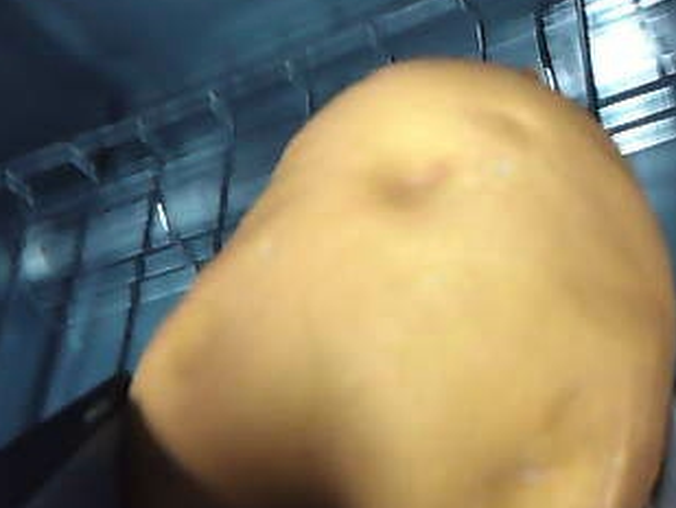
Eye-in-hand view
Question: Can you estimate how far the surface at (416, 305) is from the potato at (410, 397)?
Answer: 0.009 meters

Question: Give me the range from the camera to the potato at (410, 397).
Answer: 0.095 meters

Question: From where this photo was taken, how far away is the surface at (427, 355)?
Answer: 0.096 meters

